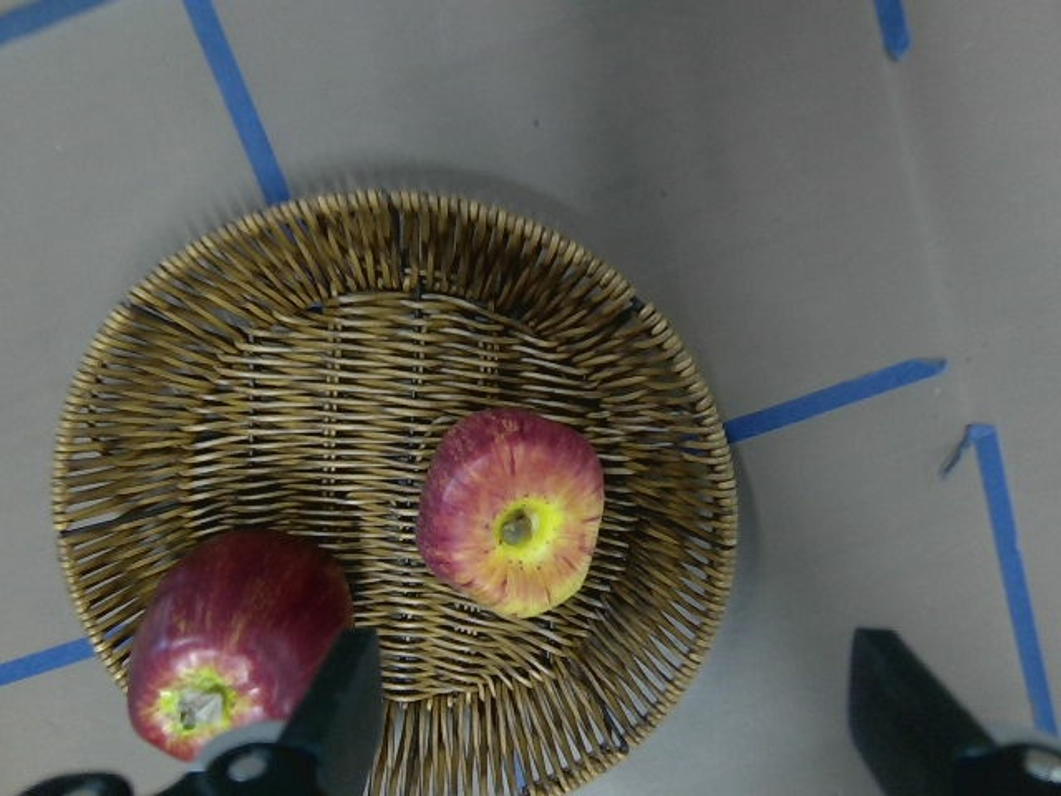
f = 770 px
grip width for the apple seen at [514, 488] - 6.1 cm
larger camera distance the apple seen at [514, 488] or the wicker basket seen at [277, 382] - the wicker basket
